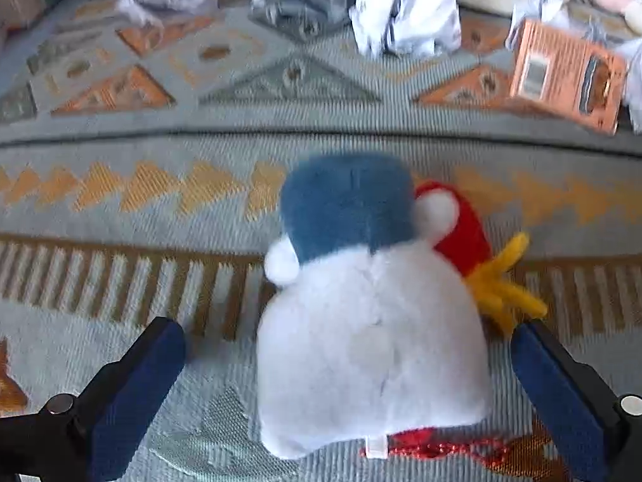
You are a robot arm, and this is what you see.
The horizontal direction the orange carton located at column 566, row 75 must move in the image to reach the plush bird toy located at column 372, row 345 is left.
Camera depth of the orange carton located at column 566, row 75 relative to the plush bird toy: farther.
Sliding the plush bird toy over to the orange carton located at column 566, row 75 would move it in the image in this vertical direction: up.
